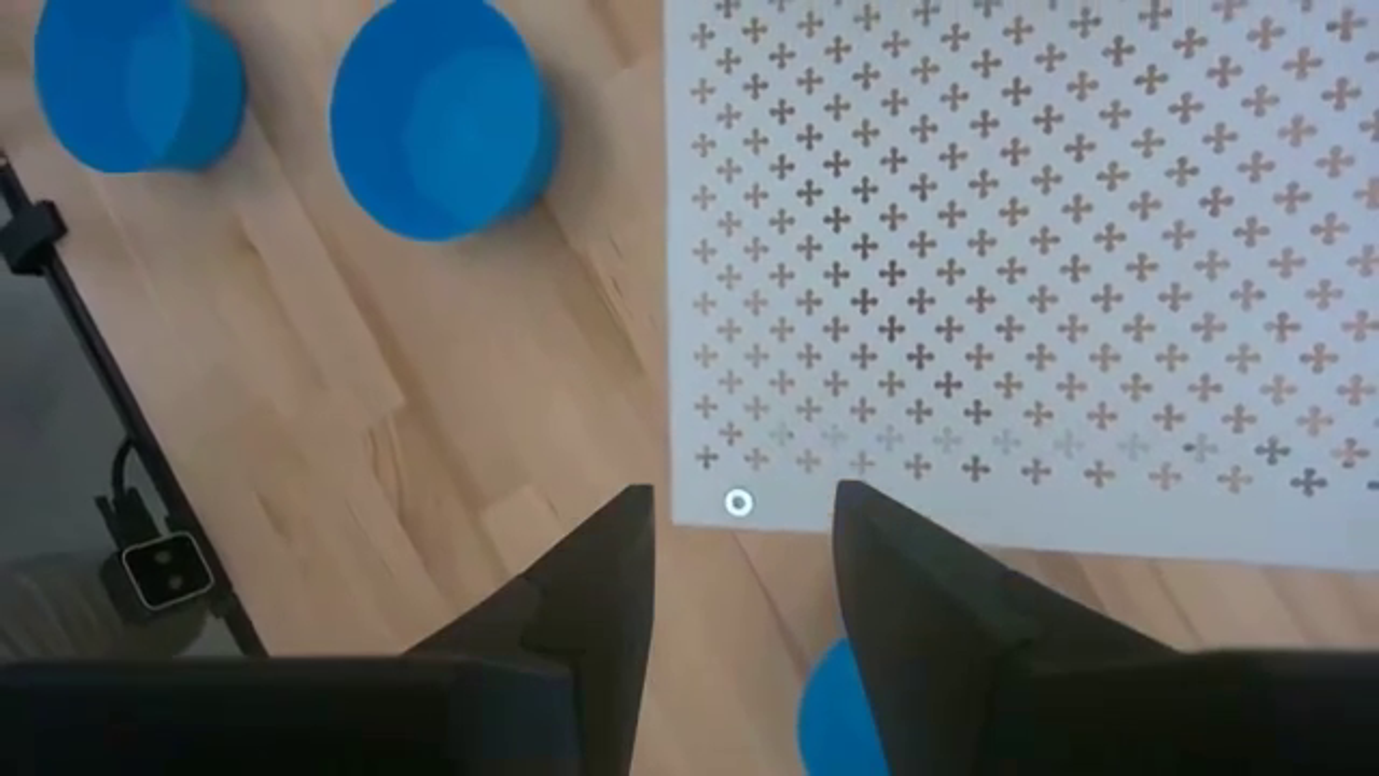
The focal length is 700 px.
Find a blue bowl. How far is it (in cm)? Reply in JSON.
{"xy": [442, 115], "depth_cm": 38.0}
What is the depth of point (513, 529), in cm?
40.2
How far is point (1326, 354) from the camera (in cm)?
17.4
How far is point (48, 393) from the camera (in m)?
0.49
